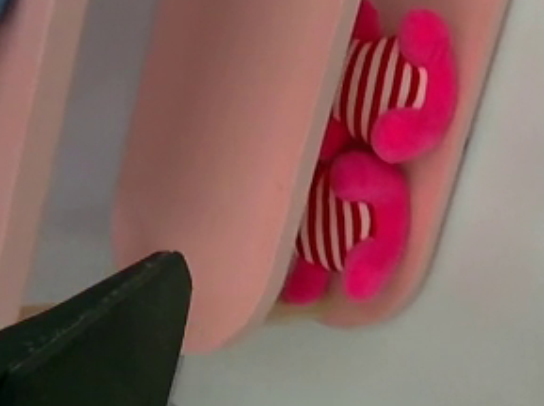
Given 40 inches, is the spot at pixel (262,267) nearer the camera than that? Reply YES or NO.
YES.
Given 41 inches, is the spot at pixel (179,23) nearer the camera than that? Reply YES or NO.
YES.
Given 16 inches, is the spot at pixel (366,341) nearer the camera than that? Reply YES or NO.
NO.
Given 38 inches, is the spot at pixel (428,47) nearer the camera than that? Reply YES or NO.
YES.
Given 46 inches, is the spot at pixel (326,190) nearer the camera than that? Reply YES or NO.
YES.
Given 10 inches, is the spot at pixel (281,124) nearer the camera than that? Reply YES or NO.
NO.
